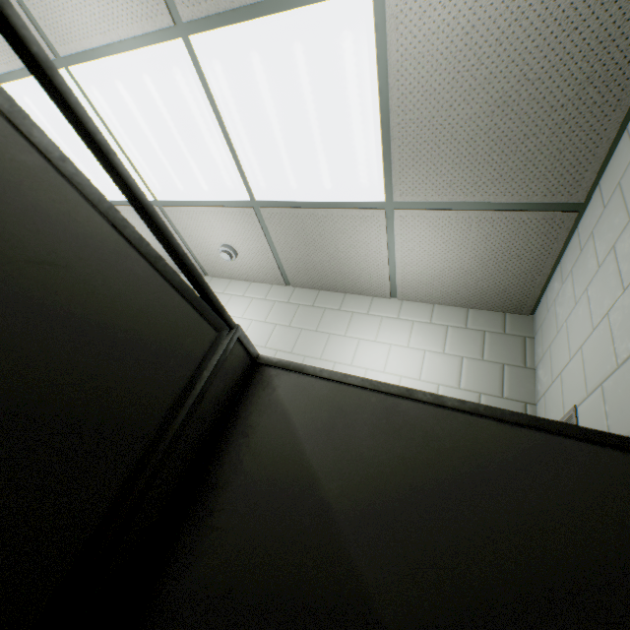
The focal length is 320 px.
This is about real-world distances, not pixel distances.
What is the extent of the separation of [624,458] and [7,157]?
1.36 m

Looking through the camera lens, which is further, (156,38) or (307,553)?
(156,38)

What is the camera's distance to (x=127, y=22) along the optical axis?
1653mm

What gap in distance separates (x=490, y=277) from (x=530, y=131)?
0.94 m

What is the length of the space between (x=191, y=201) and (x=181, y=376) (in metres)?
2.18

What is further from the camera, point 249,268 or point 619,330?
point 249,268

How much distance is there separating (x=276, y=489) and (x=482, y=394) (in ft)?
5.48

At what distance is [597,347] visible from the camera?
1.27 meters

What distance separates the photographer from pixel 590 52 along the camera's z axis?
3.85 ft

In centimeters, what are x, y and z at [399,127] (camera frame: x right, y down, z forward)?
(43, -95, 160)

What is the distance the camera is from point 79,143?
2486 mm

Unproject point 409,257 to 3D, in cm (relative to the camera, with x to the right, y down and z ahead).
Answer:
(67, -41, 224)

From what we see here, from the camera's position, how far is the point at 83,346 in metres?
0.63

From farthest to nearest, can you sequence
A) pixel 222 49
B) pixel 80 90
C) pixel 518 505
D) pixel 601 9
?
pixel 80 90
pixel 222 49
pixel 601 9
pixel 518 505

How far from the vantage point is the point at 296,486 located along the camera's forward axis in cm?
83

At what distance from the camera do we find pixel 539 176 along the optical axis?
5.10 feet

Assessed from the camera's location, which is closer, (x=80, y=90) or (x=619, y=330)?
(x=619, y=330)

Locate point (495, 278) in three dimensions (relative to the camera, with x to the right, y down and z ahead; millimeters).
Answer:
(1219, -249, 2125)

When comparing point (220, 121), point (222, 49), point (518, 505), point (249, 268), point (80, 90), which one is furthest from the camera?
point (249, 268)

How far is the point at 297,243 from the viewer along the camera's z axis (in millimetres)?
2527

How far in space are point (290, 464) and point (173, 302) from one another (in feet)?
1.75

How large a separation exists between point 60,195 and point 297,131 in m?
1.52

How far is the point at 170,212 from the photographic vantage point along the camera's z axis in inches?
109
